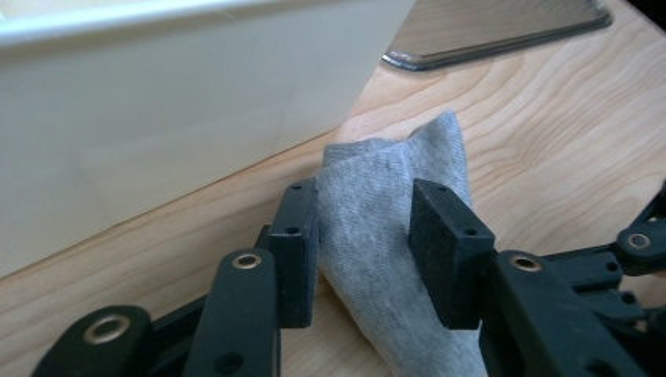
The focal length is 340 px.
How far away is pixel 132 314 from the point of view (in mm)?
64

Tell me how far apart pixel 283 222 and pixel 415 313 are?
0.087 metres

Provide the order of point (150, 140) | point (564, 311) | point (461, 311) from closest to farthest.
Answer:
1. point (564, 311)
2. point (461, 311)
3. point (150, 140)

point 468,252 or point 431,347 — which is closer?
point 468,252

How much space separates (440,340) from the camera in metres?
0.144

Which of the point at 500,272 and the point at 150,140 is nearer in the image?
the point at 500,272

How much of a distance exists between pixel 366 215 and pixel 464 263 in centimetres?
7.4

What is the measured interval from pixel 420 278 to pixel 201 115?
0.112m

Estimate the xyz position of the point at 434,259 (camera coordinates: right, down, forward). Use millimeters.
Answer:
(28, 20, 95)

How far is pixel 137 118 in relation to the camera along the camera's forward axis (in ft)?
0.363

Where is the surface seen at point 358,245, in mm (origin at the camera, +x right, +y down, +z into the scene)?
(11, 25, 148)

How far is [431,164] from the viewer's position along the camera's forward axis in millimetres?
171

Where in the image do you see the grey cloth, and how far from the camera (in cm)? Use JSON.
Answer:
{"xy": [377, 236], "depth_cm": 15.1}

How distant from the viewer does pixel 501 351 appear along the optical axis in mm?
71

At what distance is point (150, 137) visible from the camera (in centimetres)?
12.2

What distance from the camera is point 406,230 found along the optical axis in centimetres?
15.5

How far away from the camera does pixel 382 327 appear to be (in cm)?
14.9

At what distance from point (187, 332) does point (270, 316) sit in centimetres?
2.5
